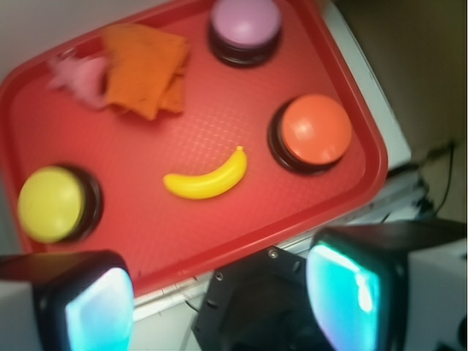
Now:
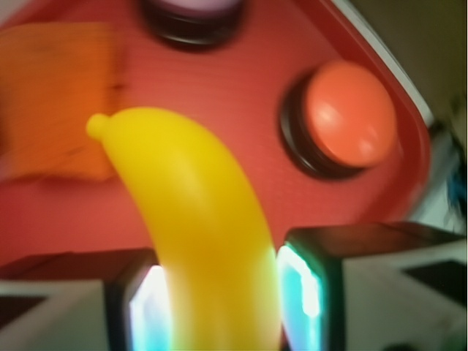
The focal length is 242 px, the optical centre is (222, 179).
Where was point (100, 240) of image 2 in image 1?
[138, 160]
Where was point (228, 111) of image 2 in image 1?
[241, 108]
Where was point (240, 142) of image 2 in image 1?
[242, 130]
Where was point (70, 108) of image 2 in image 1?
[149, 78]
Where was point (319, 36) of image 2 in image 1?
[324, 75]
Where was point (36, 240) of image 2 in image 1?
[103, 148]
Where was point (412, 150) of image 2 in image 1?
[372, 174]
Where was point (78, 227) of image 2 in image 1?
[129, 148]
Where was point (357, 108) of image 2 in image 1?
[319, 124]
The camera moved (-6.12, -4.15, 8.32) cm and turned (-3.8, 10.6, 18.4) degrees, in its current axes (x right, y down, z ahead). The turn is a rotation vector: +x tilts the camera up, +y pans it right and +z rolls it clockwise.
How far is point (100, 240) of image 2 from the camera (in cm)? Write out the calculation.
Same point in image 1: (138, 160)
Lens distortion: small
Without the rotation = (138, 160) rotated by (3.8, -10.6, -18.4) degrees = (79, 179)
Shift in y = 179 - 240 = -61 px
Pixels from centre = 179 - 179 = 0 px
Depth = (focal length * move down - pixels from centre * move ahead) / shift = (242 * (-4.15) - 0 * 8.32) / (-61) = (-1004.3 - 0) / (-61) = -1004.3 / (-61) = 16.5 cm
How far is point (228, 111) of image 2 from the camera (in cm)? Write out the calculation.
Same point in image 1: (241, 108)
Lens distortion: small
Without the rotation = (241, 108) rotated by (3.8, -10.6, -18.4) degrees = (170, 94)
Shift in x = 170 - 228 = -58 px
Pixels from centre = 170 - 222 = -52 px
Depth = (focal length * move right - pixels from centre * move ahead) / shift = (242 * (-6.12) - (-52) * 8.32) / (-58) = (-1481.04 - (-432.64)) / (-58) = -1048.4 / (-58) = 18.1 cm
